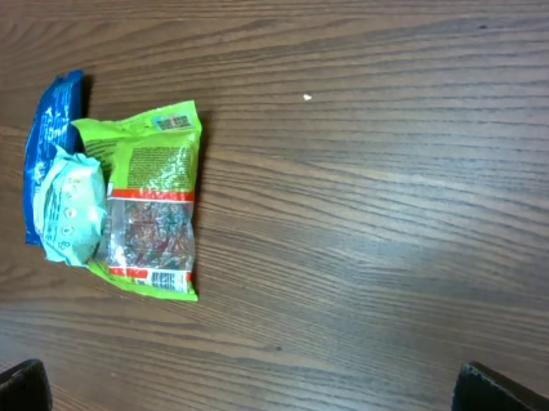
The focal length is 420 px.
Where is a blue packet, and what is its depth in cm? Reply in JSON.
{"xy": [53, 134], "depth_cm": 42.8}
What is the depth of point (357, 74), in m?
0.338
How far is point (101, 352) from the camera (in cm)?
44.5
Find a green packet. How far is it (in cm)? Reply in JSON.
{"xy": [142, 146], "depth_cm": 38.5}
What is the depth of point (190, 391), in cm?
40.0
